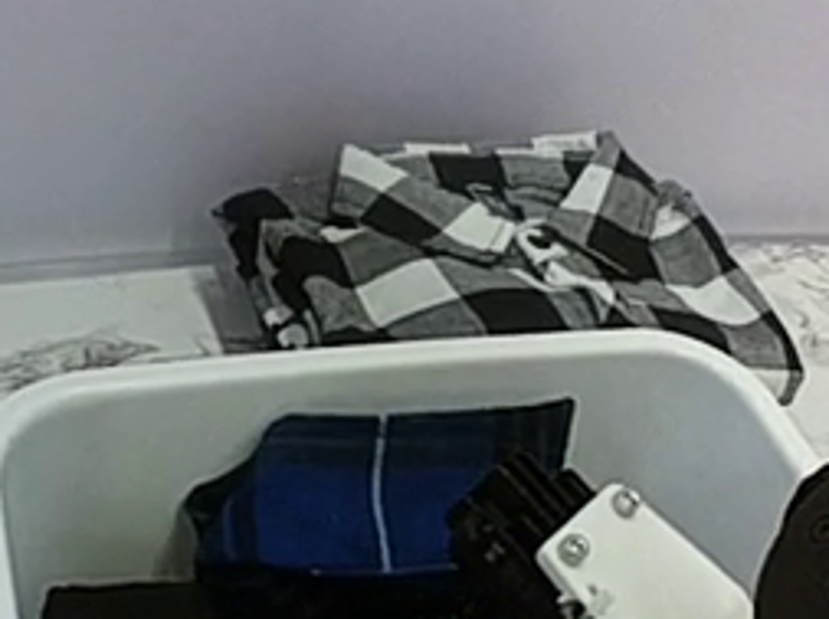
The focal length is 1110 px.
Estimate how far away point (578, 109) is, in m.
0.666
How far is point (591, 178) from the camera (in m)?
0.567
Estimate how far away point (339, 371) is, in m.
0.345
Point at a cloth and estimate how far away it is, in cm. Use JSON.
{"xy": [548, 230], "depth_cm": 54.5}
